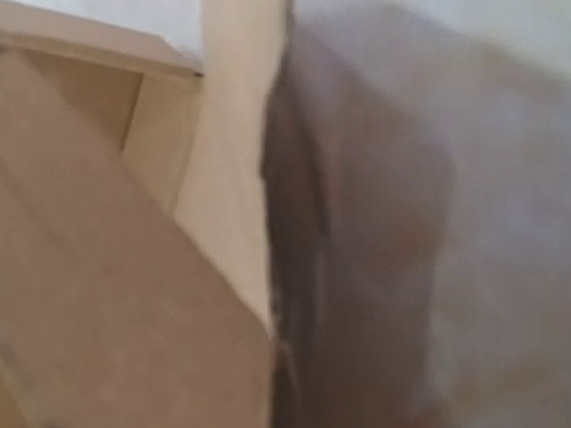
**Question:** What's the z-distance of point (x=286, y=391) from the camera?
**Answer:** 21.9 cm

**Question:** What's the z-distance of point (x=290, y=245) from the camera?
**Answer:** 22.8 cm

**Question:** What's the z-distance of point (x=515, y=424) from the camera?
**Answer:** 15.1 cm

